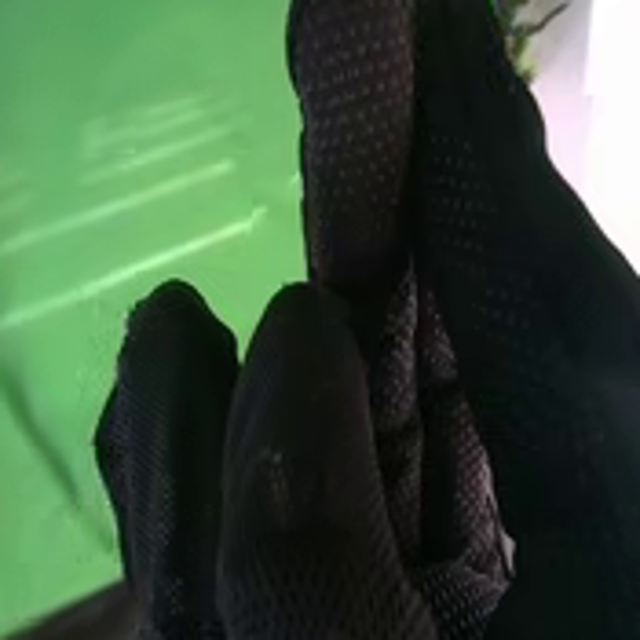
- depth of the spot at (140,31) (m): 0.981
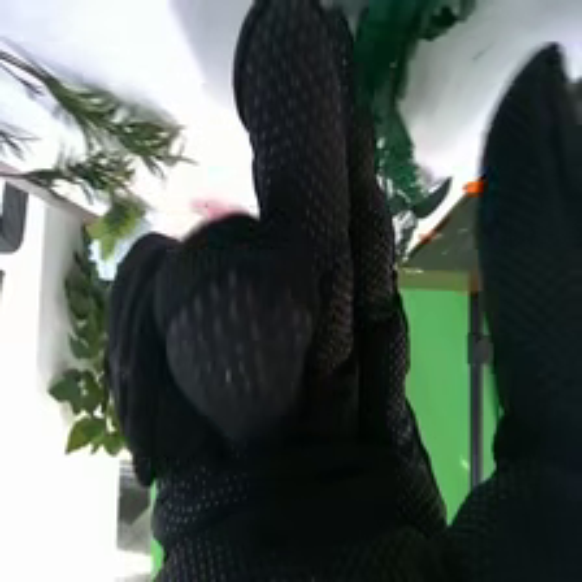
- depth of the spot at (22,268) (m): 2.471
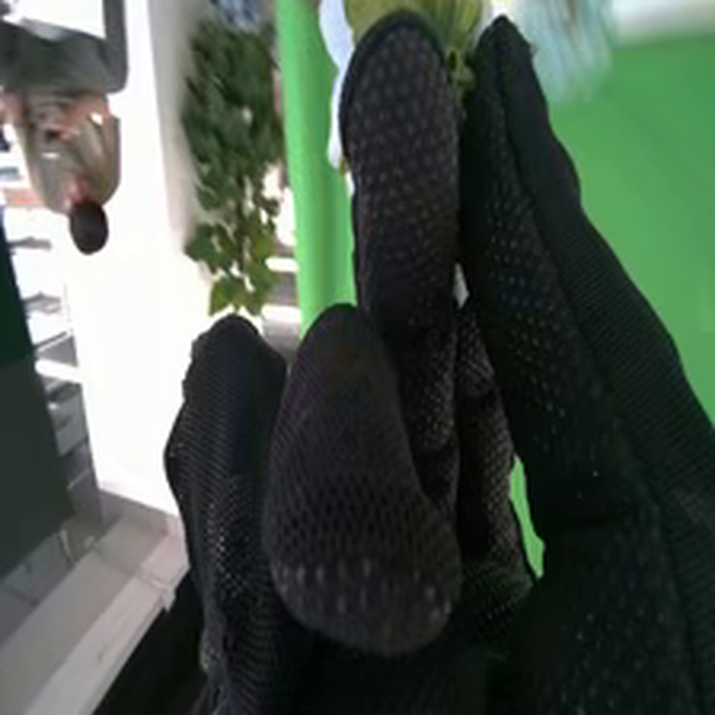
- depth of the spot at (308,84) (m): 1.250
